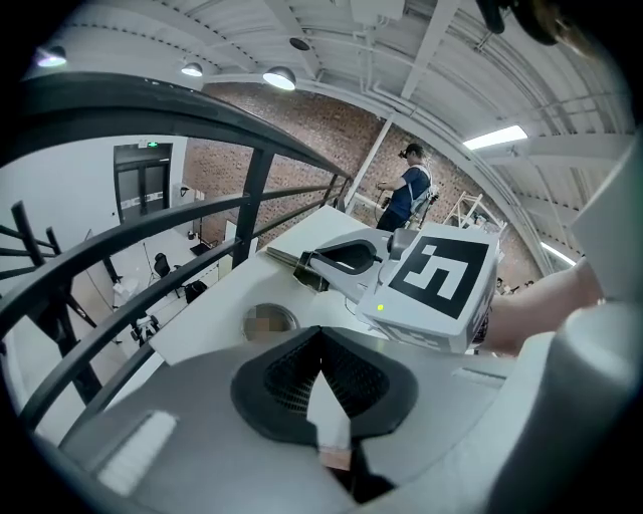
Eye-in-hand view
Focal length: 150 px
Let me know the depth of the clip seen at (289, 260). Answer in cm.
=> 27.3
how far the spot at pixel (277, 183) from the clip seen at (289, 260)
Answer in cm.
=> 373.5
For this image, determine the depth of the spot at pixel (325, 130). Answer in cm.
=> 268.7
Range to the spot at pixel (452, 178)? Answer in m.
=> 2.369
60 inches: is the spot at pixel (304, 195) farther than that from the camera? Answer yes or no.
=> yes
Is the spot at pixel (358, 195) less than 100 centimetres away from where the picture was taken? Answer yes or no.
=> no
